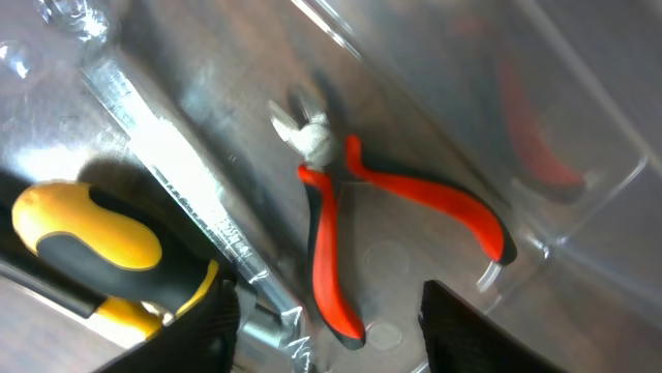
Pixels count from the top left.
Getting the TCP in line with the yellow tool handle located at x=104, y=242 takes 73 millimeters to the left and 8 millimeters up.
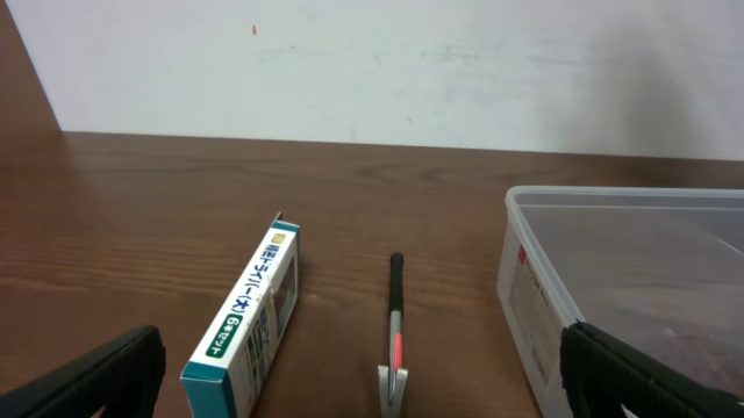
Getting the TCP in line with the blue-and-white box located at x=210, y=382 takes 37 millimeters to the left and 1 millimeter down.
